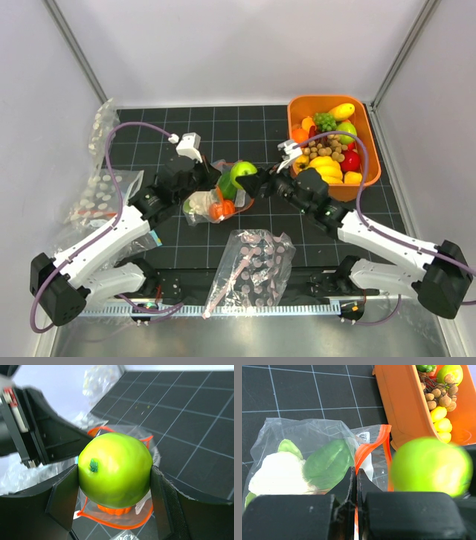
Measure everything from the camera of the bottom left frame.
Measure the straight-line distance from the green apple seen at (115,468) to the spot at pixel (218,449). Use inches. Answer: 13 in
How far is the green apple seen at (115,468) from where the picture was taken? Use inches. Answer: 5 in
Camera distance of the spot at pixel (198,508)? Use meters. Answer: 0.06 m
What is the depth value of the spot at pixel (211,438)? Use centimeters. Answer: 37 cm
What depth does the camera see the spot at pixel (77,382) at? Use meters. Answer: 0.68 m
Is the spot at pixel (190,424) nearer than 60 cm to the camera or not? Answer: yes
